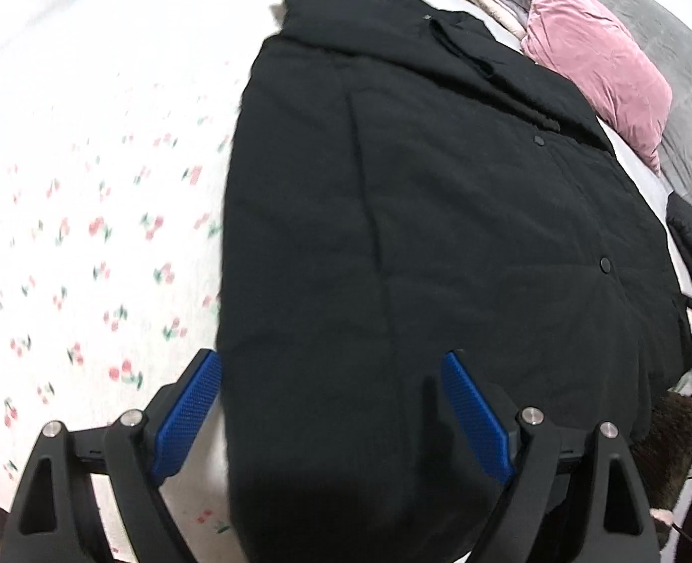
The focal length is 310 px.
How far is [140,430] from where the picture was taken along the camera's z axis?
0.197 feet

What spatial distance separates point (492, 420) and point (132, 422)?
97 mm

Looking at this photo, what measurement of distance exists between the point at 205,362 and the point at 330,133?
144 millimetres

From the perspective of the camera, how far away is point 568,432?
6.5 cm

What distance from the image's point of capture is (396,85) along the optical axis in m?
0.218

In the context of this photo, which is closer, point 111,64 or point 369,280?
point 369,280

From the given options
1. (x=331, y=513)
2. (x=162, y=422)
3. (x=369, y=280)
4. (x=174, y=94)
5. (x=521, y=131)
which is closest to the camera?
(x=162, y=422)

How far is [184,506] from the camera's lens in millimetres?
95

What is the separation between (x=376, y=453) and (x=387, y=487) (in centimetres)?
1.6

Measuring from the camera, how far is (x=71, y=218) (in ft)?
0.419

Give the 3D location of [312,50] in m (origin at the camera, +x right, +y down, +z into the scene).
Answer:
(-0.026, -0.201, 0.214)

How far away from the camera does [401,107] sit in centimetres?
20.2

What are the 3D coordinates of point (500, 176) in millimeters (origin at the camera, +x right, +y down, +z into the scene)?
(116, -78, 203)

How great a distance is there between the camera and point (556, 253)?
188 millimetres

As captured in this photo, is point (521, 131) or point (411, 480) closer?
point (411, 480)

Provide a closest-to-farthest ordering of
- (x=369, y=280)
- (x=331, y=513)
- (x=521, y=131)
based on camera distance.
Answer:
(x=331, y=513) < (x=369, y=280) < (x=521, y=131)

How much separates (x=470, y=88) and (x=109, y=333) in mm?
354

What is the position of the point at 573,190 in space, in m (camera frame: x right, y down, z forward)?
(0.235, -0.092, 0.246)

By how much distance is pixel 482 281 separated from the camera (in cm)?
15.8

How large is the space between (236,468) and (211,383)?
37 millimetres

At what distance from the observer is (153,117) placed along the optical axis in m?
0.172

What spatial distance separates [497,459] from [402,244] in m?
0.110
